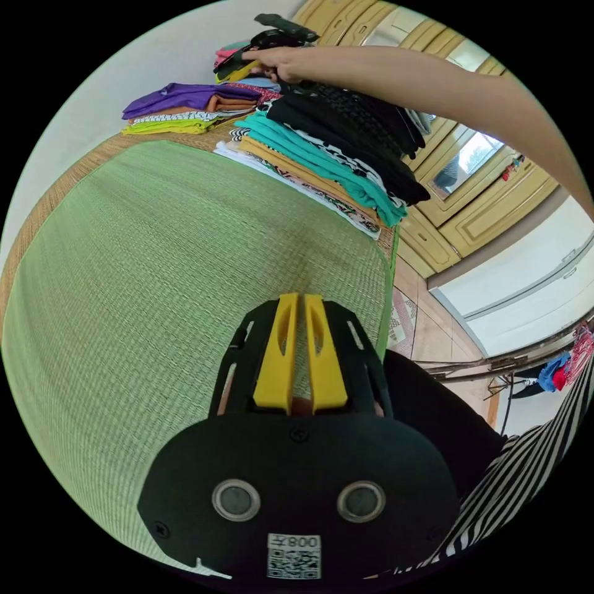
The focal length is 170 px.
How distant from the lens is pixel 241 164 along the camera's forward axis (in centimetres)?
31.1
